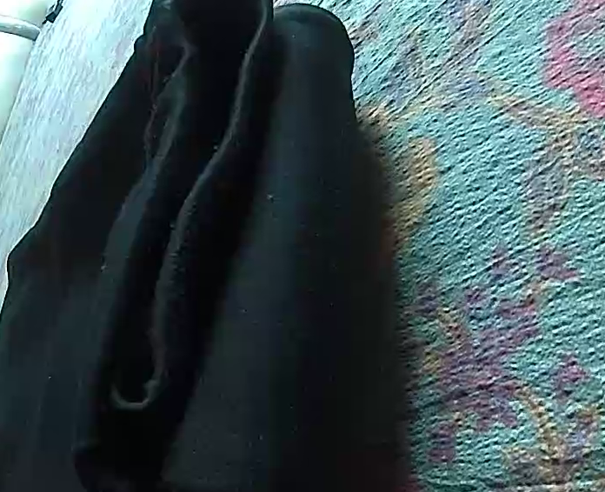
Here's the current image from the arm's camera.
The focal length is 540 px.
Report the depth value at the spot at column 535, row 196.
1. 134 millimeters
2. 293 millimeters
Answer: 1
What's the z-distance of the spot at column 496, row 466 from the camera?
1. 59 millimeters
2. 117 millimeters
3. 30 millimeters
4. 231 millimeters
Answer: 2
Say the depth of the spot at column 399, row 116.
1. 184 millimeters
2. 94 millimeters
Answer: 1
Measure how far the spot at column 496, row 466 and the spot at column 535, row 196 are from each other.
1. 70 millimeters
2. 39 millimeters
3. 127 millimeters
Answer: 1
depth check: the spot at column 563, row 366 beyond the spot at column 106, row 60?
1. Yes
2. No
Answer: 2
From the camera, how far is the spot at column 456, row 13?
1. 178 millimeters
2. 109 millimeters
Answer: 1
